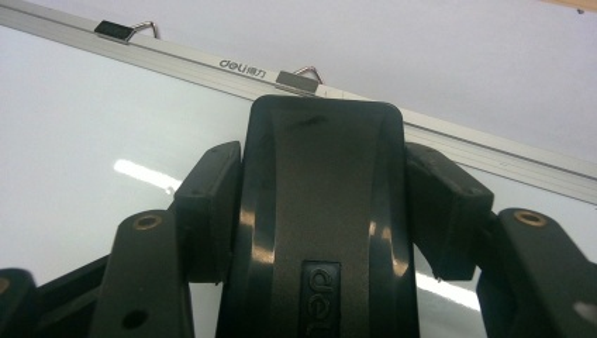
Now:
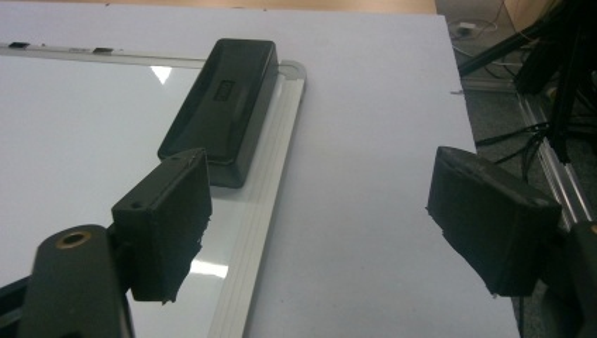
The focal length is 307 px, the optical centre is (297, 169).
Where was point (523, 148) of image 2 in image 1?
out of view
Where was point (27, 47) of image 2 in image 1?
[131, 38]
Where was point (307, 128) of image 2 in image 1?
out of view
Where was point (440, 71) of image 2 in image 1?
out of view
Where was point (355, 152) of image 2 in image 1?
out of view
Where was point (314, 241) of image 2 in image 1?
out of view
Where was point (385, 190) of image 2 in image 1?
out of view
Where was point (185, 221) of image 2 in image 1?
on the gripper
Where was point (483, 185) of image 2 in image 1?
on the gripper
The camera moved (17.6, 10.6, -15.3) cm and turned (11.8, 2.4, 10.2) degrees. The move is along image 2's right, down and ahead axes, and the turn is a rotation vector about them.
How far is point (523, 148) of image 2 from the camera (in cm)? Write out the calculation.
Same point in image 1: out of view, so can't triangulate
Estimated depth ≈ 104.3 cm
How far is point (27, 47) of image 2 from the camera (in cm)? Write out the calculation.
Same point in image 1: (131, 38)
Lens distortion: small
Without the rotation = (131, 38) rotated by (-11.8, -2.4, -10.2) degrees = (109, 136)
Disparity in y = 136 - 47 = 89 px
Pixels from centre = 136 - 169 = -33 px
Depth = (focal length × move down - pixels from centre × move ahead) / disparity = (307 × 10.6 - (-33) × (-15.3)) / 89 = (3254.2 - 504.9) / 89 = 2749.3 / 89 = 30.9 cm
